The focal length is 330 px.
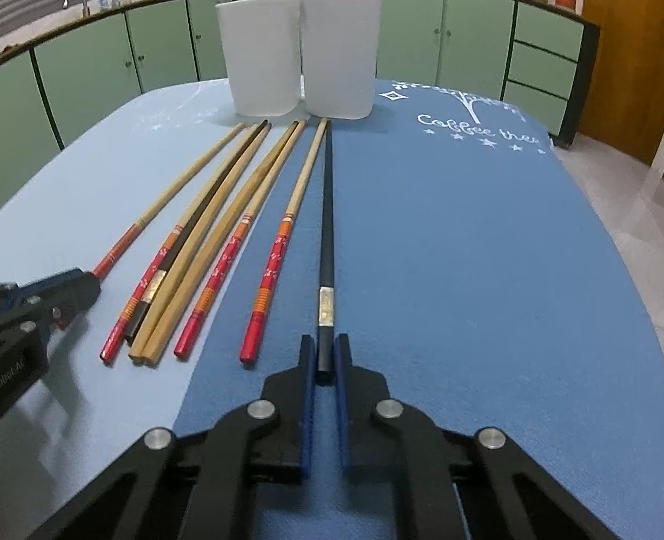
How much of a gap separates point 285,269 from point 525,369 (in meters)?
0.121

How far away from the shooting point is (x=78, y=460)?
8.8cm

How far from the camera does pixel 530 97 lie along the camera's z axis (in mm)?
1362

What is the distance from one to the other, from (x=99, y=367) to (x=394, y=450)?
132 mm

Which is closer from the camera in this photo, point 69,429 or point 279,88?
point 69,429

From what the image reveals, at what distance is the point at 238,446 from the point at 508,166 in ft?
0.887

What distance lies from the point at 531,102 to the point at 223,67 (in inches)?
72.95

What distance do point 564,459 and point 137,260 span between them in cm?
23.1

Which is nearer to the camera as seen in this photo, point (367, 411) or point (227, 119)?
point (367, 411)

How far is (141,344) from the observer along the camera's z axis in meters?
0.124

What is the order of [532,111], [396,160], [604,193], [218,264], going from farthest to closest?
[532,111], [604,193], [396,160], [218,264]

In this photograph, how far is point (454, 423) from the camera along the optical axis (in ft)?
0.354

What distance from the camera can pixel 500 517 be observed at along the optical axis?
0.041 meters

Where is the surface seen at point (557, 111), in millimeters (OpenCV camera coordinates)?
(1219, -844, 1329)

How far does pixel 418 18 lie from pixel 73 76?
5.531 feet

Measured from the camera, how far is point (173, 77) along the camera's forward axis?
1.421 m

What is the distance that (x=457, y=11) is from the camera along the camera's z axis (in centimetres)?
121.0

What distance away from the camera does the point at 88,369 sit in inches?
4.65

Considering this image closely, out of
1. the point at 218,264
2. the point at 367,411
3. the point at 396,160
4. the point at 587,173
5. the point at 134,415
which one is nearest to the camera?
the point at 367,411

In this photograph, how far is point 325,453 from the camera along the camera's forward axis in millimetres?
102

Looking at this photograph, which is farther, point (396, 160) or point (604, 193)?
point (604, 193)

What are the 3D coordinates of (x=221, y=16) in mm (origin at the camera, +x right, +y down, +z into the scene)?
(-97, -227, 221)

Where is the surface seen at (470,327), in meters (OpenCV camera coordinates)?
(0.061, 0.025, 0.137)
